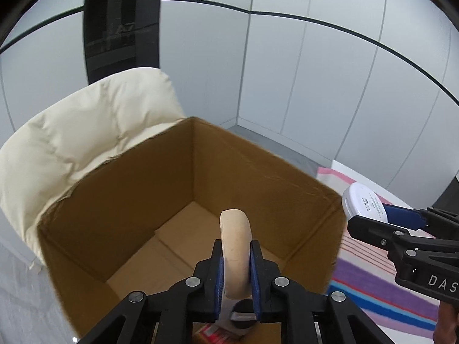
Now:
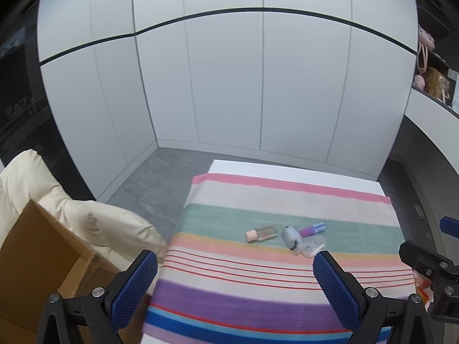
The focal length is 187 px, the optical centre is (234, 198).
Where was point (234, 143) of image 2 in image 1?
[312, 147]
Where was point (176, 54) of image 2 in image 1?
[287, 48]
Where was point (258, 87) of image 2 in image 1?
[352, 108]
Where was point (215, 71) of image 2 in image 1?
[320, 78]
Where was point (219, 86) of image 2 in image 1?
[319, 92]
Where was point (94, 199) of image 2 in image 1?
hidden
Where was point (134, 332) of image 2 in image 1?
hidden
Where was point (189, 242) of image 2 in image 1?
hidden
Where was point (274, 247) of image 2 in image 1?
hidden
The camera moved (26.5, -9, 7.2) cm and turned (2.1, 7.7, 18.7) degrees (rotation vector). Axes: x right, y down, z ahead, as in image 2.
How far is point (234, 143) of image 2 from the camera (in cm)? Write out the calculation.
Match in image 1: (312, 147)
Lens distortion: too large to triangulate
Depth by eye ≈ 128.3 cm
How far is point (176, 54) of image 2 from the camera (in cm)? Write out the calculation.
Match in image 1: (287, 48)
Lens distortion: too large to triangulate
Depth by eye ≈ 88.5 cm
